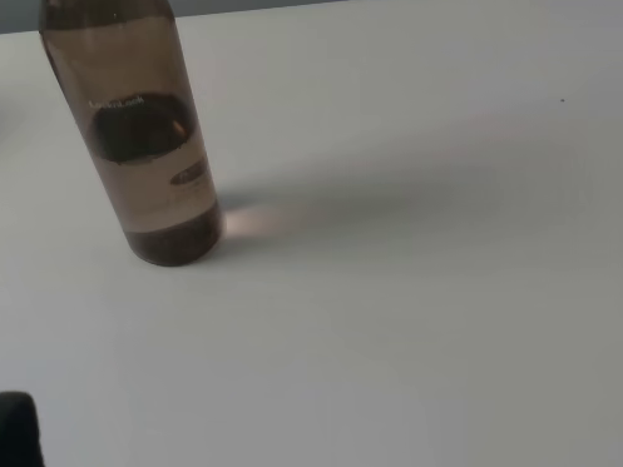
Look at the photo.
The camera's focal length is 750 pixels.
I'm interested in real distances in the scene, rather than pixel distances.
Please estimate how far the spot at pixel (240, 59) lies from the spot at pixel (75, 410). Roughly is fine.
315 millimeters
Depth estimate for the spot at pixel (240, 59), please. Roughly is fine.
610 millimeters
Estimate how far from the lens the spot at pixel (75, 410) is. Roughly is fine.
416 millimeters
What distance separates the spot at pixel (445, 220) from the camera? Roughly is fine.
486 millimeters
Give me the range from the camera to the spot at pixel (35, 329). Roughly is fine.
453 millimeters
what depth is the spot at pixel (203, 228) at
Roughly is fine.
473 millimeters
